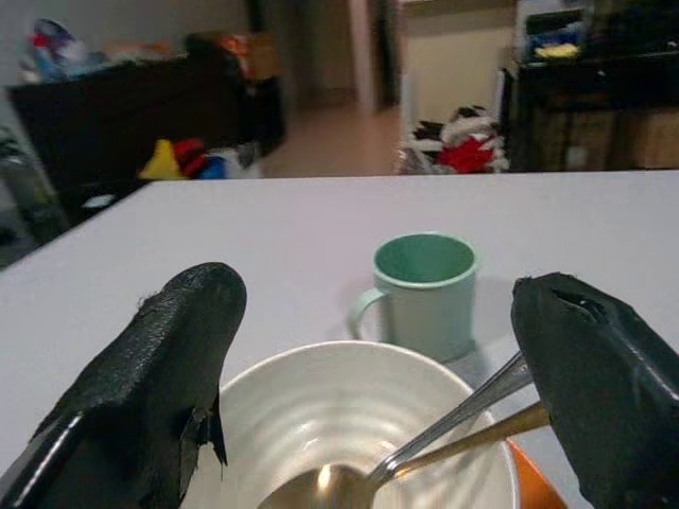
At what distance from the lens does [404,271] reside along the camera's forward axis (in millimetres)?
360

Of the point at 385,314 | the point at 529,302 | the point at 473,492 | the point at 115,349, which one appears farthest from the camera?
the point at 385,314

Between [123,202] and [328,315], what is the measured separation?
21.81 inches

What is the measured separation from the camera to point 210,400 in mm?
80

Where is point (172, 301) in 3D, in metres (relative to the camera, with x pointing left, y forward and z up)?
(0.031, 0.075, -0.008)

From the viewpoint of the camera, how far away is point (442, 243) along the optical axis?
346 millimetres

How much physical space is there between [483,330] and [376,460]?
169 millimetres

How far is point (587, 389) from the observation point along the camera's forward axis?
72 mm

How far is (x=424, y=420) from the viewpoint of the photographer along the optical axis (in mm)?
226

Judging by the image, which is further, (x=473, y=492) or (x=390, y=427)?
(x=390, y=427)

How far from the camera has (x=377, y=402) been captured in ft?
0.816

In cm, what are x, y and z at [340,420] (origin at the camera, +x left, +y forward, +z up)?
(0.3, 25.1, -9.6)

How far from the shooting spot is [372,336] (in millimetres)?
359

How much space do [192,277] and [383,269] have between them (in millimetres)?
264

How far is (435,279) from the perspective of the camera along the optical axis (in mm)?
354

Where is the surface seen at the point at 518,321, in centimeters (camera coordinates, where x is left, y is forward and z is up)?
(-3.9, 9.8, -1.5)

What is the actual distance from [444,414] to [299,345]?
0.538 feet

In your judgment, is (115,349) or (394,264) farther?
(394,264)

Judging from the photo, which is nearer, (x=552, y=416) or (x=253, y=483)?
(x=552, y=416)

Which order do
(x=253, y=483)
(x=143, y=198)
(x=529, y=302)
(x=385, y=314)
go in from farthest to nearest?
(x=143, y=198) > (x=385, y=314) > (x=253, y=483) > (x=529, y=302)

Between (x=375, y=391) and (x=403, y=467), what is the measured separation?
0.048 m

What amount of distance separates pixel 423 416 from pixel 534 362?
151 mm

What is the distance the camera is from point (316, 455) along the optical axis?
0.780 ft
